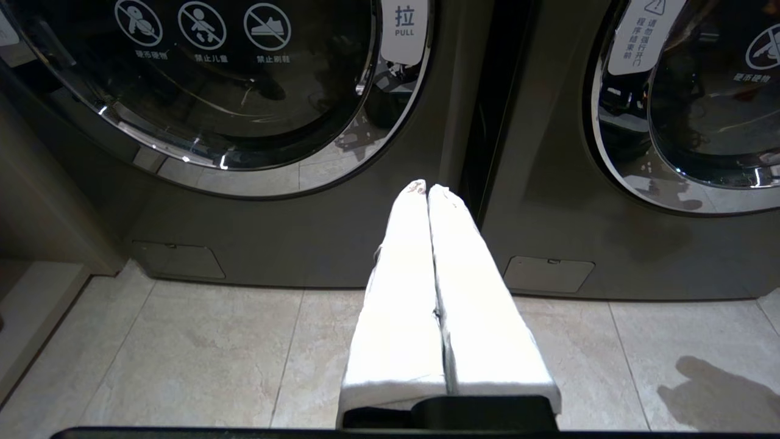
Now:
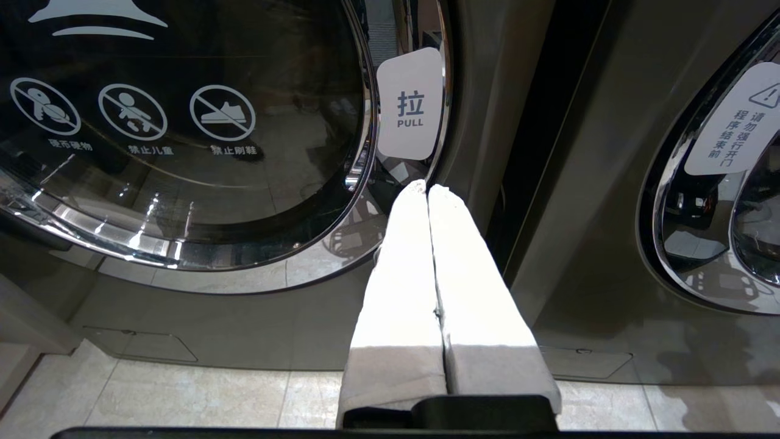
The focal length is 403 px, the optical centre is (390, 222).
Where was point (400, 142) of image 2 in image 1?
[397, 49]
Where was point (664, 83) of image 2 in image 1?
out of view
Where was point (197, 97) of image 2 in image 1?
[250, 13]
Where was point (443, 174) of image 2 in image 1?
[429, 82]
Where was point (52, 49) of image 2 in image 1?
out of view
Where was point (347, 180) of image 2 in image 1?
[357, 87]
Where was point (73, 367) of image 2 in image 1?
[117, 286]
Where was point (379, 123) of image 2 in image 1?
[382, 33]
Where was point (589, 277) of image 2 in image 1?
[550, 179]
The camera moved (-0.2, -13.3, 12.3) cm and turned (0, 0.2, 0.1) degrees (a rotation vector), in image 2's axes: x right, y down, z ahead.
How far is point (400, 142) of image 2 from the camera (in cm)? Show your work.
In image 1: (397, 49)
Lens distortion: small
Without the rotation = (397, 49) rotated by (0, -0.2, -0.1) degrees = (395, 49)
Parallax in y = 49 - 142 = -93 px
Pixels from centre = 49 - 222 = -173 px
Depth = (focal length * move down - pixels from centre * move ahead) / parallax = (403 * (-13.3) - (-173) * 12.3) / (-93) = (-5359.9 - (-2127.9)) / (-93) = -3232 / (-93) = 34.8 cm
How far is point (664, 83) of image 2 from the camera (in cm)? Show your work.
In image 1: out of view, so can't triangulate
Estimated depth ~ 30.1 cm
